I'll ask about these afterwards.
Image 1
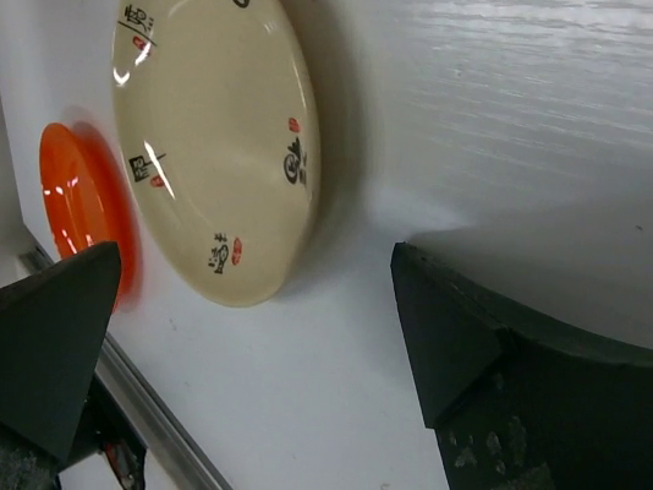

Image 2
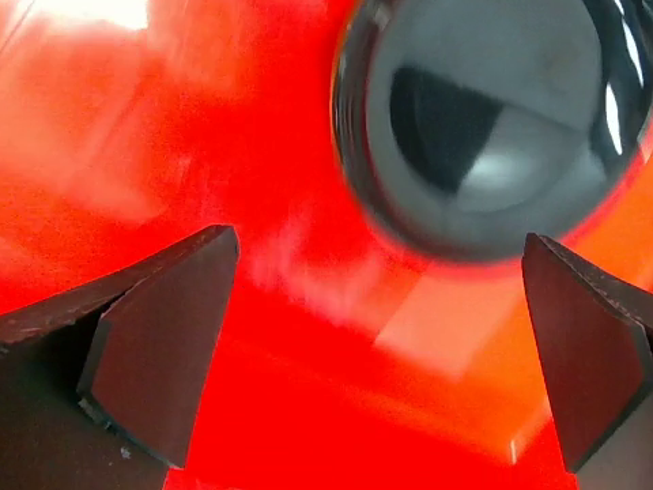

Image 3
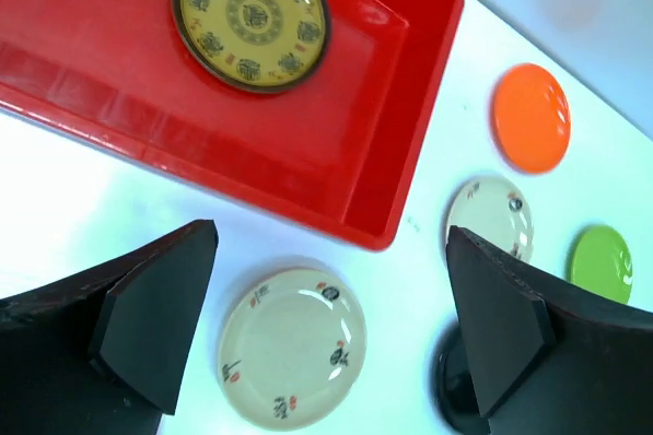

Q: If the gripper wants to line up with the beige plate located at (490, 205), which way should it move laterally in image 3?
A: Right.
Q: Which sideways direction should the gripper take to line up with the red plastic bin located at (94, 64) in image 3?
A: Left.
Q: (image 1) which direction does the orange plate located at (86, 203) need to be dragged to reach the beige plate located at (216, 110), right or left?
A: Right.
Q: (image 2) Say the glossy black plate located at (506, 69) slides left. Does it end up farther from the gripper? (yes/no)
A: No.
